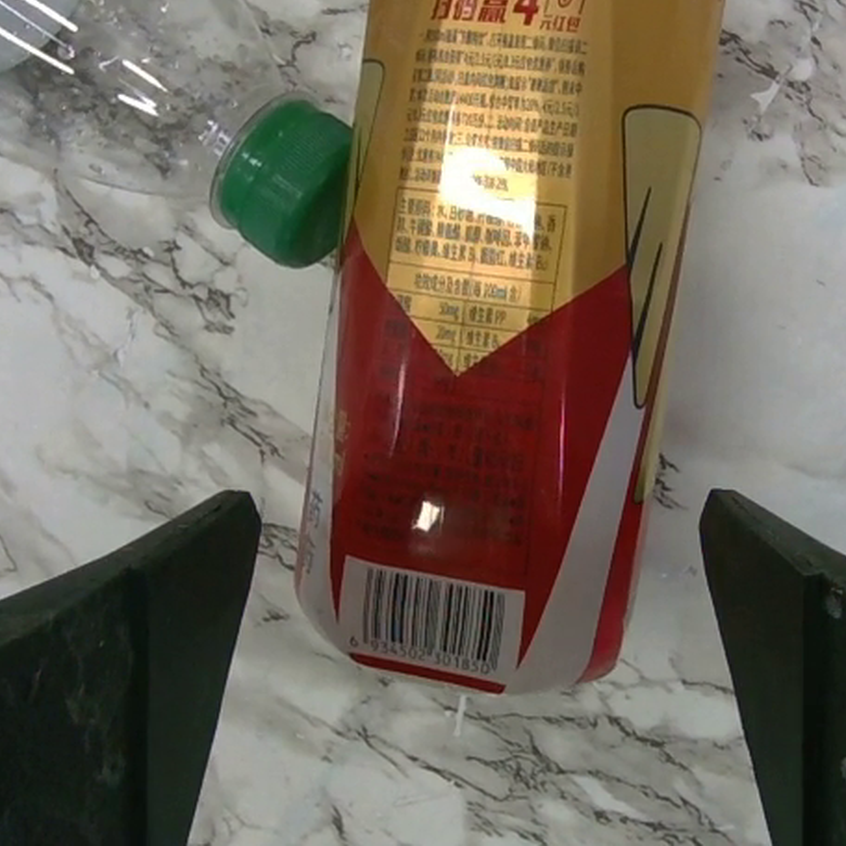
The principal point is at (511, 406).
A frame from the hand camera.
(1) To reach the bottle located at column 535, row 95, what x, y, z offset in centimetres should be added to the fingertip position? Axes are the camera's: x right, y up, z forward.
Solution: (1.1, 6.7, -2.5)
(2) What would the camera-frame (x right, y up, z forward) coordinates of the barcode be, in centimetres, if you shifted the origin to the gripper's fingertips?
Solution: (-0.6, -1.9, -1.0)
